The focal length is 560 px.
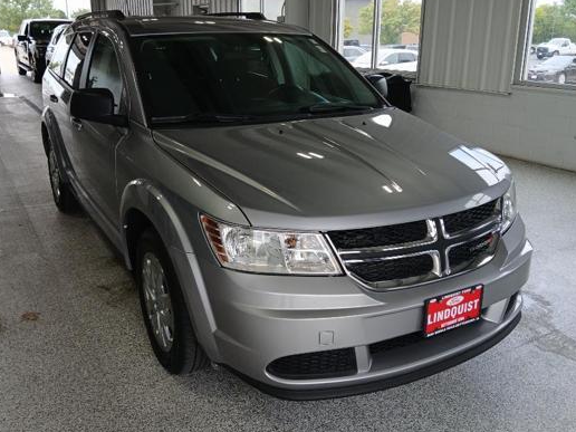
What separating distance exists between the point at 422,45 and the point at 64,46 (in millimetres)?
5849

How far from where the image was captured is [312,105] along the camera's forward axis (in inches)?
117

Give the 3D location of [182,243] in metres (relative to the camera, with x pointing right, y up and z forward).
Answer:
(-0.39, -0.10, 2.07)

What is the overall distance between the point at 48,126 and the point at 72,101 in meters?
2.12

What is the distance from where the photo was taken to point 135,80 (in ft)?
8.92

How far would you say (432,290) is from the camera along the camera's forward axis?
198 cm

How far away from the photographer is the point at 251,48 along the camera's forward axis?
3139 mm

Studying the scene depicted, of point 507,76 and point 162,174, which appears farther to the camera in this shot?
point 507,76

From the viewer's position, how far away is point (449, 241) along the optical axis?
2051mm

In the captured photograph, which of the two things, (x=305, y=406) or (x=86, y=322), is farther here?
(x=86, y=322)

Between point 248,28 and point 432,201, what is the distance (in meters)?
1.81

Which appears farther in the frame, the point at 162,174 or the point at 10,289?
the point at 10,289

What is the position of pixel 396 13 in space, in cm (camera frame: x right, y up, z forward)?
(188, 349, 956)

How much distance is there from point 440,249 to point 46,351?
1980mm

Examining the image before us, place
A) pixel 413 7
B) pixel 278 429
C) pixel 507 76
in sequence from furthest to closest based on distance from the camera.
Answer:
pixel 413 7
pixel 507 76
pixel 278 429

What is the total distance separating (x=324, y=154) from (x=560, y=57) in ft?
19.0

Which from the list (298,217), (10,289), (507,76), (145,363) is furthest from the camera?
(507,76)

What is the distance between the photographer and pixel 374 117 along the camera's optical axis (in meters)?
2.93

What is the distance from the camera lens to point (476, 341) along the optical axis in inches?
85.0

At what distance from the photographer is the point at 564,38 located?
22.3ft

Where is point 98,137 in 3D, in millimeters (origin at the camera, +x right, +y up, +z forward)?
(-1073, 443, 3121)

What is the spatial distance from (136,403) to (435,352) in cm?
127

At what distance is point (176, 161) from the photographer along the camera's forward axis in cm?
228
